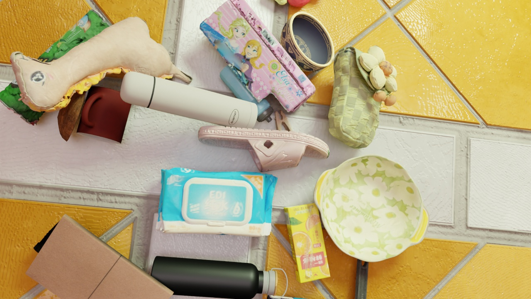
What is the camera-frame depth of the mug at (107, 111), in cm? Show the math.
Opposite edges: (111, 88), (99, 136)
True size across the view ~ 8.4 cm
Apparent size = sqrt((111 - 99)**2 + (136 - 88)**2) = 49 px
Focal length ~ 380 px
Depth = focal length * true size / apparent size = 380 * 8.4 / 49 = 65.1 cm
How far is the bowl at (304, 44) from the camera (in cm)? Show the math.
Opposite edges: (289, 19), (327, 66)
True size across the view ~ 11.6 cm
Apparent size = sqrt((327 - 289)**2 + (66 - 19)**2) = 60 px
Depth = focal length * true size / apparent size = 380 * 11.6 / 60 = 73.5 cm
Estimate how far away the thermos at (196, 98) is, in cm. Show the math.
Opposite edges: (121, 85), (256, 118)
True size across the view ~ 23.2 cm
Apparent size = sqrt((256 - 121)**2 + (118 - 85)**2) = 139 px
Depth = focal length * true size / apparent size = 380 * 23.2 / 139 = 63.4 cm
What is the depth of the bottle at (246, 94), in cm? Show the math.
Opposite edges: (223, 68), (271, 120)
True size across the view ~ 13.4 cm
Apparent size = sqrt((271 - 223)**2 + (120 - 68)**2) = 71 px
Depth = focal length * true size / apparent size = 380 * 13.4 / 71 = 71.7 cm
